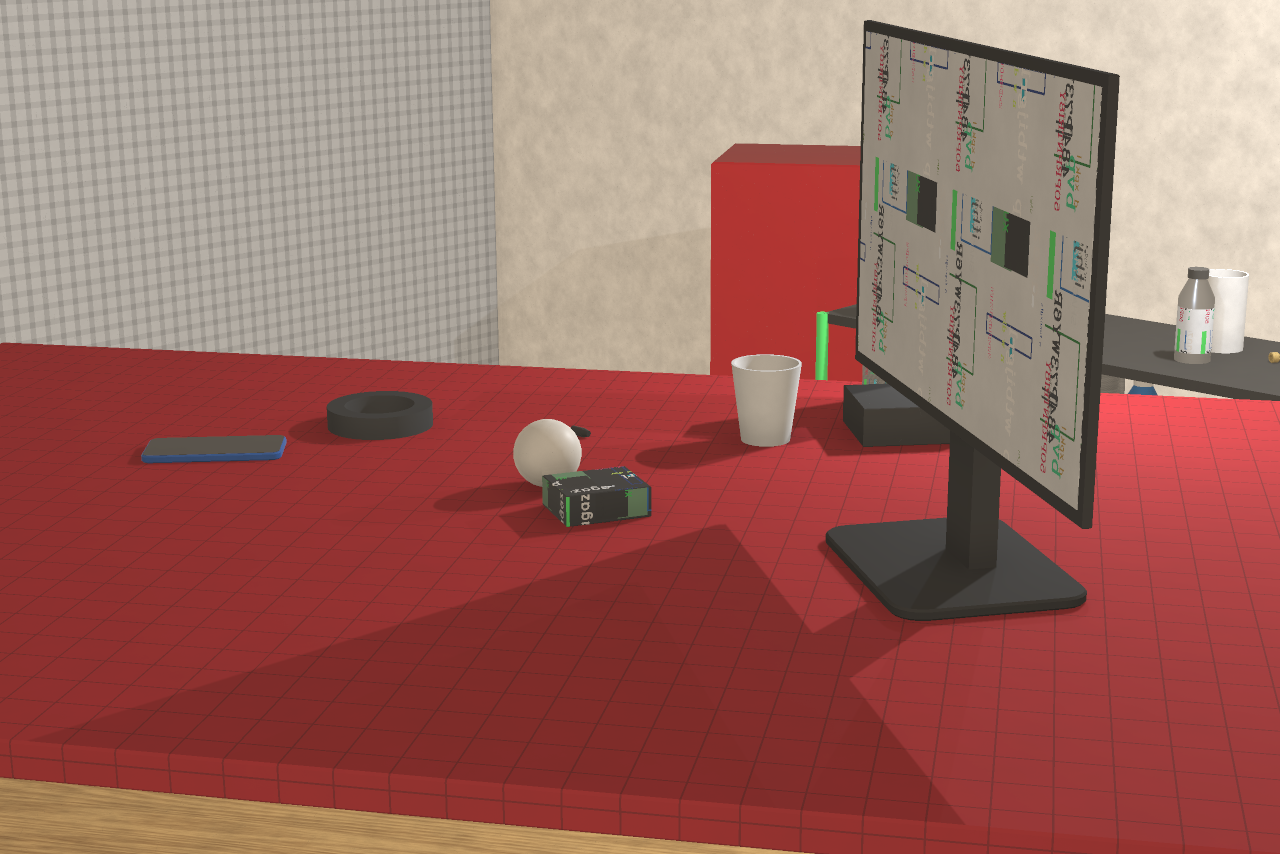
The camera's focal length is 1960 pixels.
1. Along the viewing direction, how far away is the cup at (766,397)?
The camera is 2.0 metres from the cup at (766,397).
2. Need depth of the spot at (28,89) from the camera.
The spot at (28,89) sits about 4.7 metres away.
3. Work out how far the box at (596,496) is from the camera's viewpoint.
1.8 metres.
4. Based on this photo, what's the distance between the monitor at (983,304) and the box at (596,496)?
Looks like 0.4 metres.
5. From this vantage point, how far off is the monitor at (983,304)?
It's 1.6 metres away.
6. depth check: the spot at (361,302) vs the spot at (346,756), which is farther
The more distant is the spot at (361,302).
